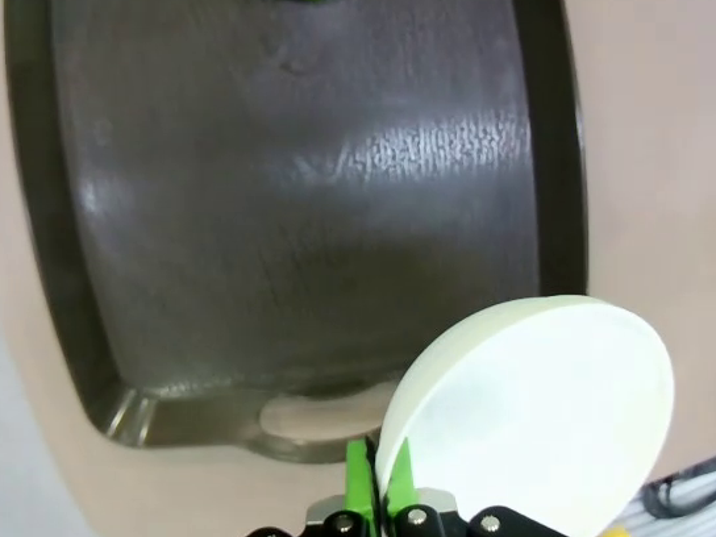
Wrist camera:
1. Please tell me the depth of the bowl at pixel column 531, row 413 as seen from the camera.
Approximately 0.147 metres
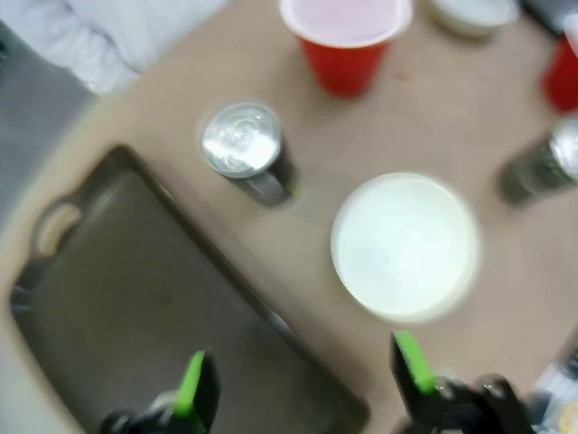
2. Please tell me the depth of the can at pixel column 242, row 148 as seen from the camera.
Approximately 0.198 metres
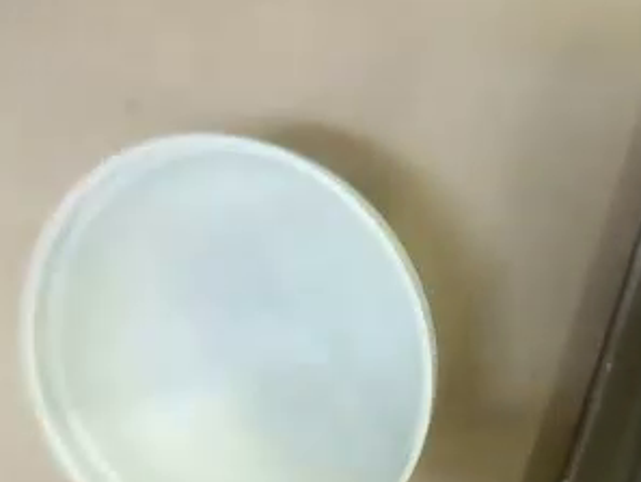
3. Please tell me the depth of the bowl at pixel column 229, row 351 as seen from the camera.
Approximately 0.239 metres
